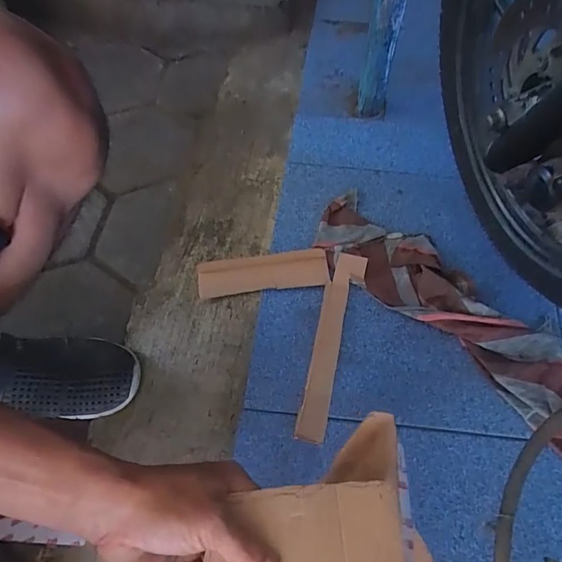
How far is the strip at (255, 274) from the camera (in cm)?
56.8
